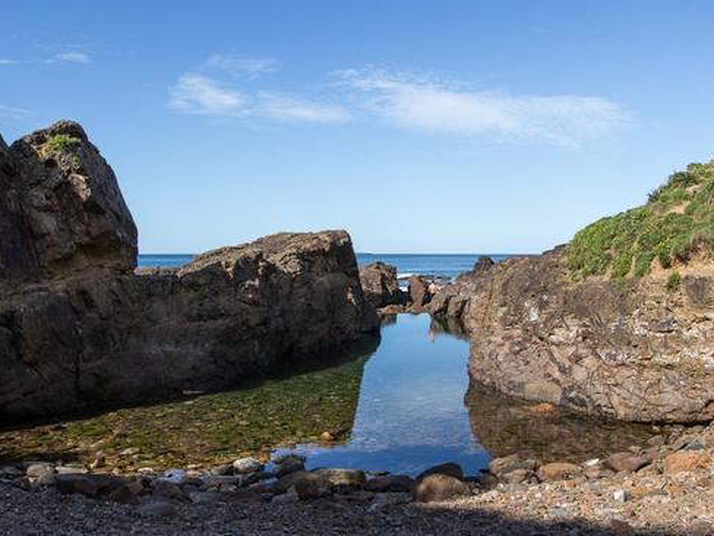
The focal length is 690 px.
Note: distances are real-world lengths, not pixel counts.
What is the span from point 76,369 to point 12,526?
14045 mm

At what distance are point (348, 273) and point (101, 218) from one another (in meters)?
22.3

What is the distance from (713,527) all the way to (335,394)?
59.2 ft

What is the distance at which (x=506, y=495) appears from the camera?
13.5m

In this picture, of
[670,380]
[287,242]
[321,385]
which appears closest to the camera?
[670,380]

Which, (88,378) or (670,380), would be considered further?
(88,378)

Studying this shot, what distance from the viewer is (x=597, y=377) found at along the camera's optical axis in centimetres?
2215

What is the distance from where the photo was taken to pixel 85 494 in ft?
44.7

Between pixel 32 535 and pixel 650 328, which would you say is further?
pixel 650 328

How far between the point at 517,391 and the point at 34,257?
57.6 feet

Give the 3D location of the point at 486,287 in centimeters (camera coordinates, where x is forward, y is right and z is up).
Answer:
(3593, 675, -103)

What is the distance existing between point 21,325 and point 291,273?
18.3m

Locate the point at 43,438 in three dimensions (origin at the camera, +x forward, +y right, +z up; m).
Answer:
(19.98, -8.96, -4.87)

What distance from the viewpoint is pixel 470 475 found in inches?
658

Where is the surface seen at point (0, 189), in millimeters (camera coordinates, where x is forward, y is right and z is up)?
(22895, -11648, 2560)

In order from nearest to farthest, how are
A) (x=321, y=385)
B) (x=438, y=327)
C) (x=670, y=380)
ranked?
(x=670, y=380)
(x=321, y=385)
(x=438, y=327)

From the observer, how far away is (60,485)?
45.6 ft

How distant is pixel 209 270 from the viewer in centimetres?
3071

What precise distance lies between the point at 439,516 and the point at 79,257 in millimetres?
17946

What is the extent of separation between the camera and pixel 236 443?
19.9 meters

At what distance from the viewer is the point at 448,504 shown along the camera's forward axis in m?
13.3

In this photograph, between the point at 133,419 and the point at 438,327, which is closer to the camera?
the point at 133,419

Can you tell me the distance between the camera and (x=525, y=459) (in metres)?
17.4
